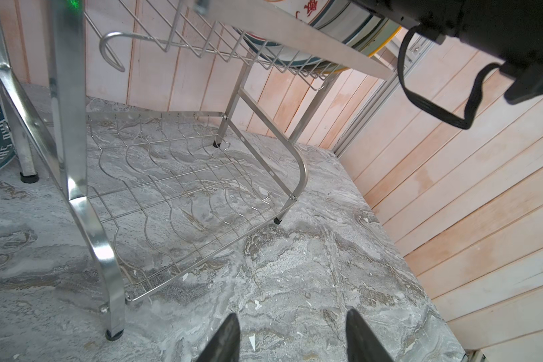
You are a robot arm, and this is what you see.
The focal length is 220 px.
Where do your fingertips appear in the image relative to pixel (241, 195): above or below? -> below
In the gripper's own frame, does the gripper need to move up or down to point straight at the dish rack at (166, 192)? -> down
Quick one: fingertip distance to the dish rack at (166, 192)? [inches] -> approx. 14.5 in
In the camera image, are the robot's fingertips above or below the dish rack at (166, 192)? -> below
